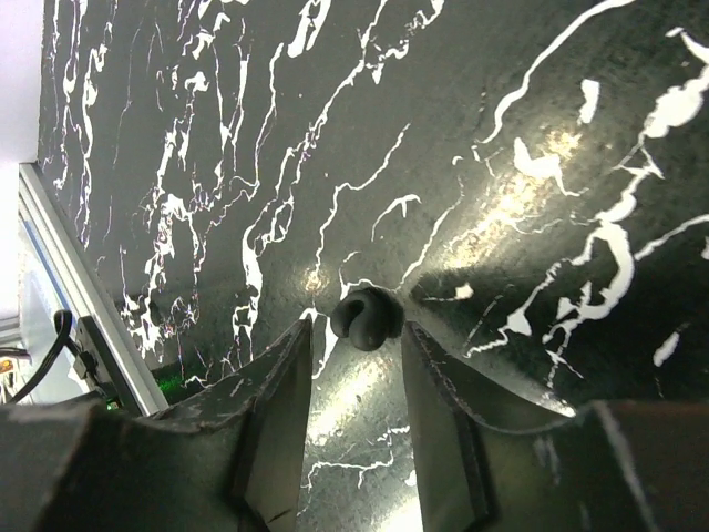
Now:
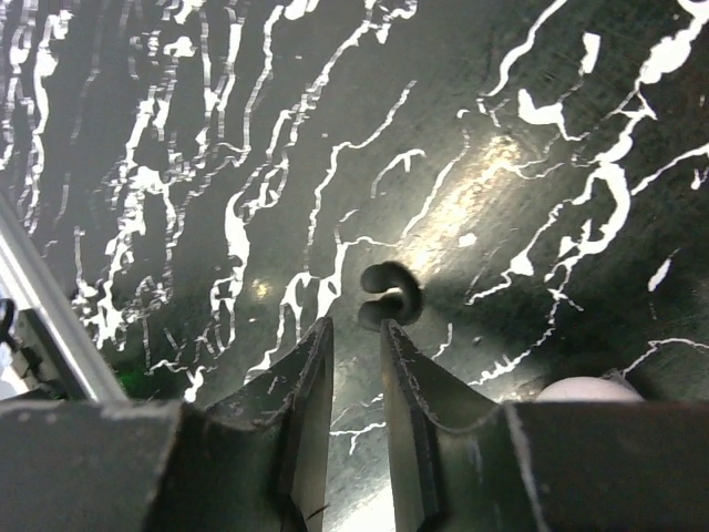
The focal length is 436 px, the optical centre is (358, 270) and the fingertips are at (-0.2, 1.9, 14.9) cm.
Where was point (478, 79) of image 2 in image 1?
[471, 124]
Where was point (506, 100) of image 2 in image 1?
[501, 148]
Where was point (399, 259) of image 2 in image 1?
[398, 304]
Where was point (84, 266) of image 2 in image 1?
[127, 282]
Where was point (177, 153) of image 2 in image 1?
[197, 184]
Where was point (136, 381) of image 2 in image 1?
[173, 392]
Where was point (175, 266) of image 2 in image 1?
[201, 290]
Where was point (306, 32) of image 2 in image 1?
[305, 71]
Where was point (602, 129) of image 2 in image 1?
[602, 185]
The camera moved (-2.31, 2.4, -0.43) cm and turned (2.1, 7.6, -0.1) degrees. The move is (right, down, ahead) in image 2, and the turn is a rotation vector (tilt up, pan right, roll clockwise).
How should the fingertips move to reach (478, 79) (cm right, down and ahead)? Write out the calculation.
Same point in image 1: (471, 124)
Lens distortion: small
With the camera's turn undone = (471, 124) rotated by (-2.1, -7.6, 0.1) degrees = (410, 145)
Disparity in x = 410 − 478 = -68 px
Pixels from centre = 410 − 358 = 52 px
Depth = (focal length × move right − pixels from centre × move ahead) ÷ disparity = (436 × (-2.31) − 52 × (-0.43)) ÷ (-68) = (-1007.16 − (-22.36)) ÷ (-68) = -984.8 ÷ (-68) = 14.5 cm
Right of the camera = (x − centre x) × depth ÷ focal length = (478 − 358) × 14.5 ÷ 436 = 4.0 cm
Down from the camera = (y − centre y) × depth ÷ focal length = (79 − 270) × 14.5 ÷ 436 = -6.4 cm
From the fingertips = (right, down, depth) − fingertips = (4.0, -6.4, 14.5) − (-0.2, 1.9, 14.9) = (4.2, -8.3, -0.4) cm
Would the fingertips close on that exact spot? no
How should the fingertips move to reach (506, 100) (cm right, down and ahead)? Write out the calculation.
Same point in image 1: (501, 148)
Lens distortion: small
With the camera's turn undone = (501, 148) rotated by (-2.1, -7.6, 0.1) degrees = (438, 169)
Disparity in y = 169 − 100 = 69 px
Pixels from centre = 169 − 270 = -101 px
Depth = (focal length × move down − pixels from centre × move ahead) ÷ disparity = (436 × 2.4 − (-101) × (-0.43)) ÷ 69 = (1046.4 − 43.43) ÷ 69 = 1002.97 ÷ 69 = 14.5 cm
Right of the camera = (x − centre x) × depth ÷ focal length = (506 − 358) × 14.5 ÷ 436 = 4.9 cm
Down from the camera = (y − centre y) × depth ÷ focal length = (100 − 270) × 14.5 ÷ 436 = -5.7 cm
From the fingertips = (right, down, depth) − fingertips = (4.9, -5.7, 14.5) − (-0.2, 1.9, 14.9) = (5.1, -7.6, -0.4) cm
Would the fingertips close on that exact spot? no
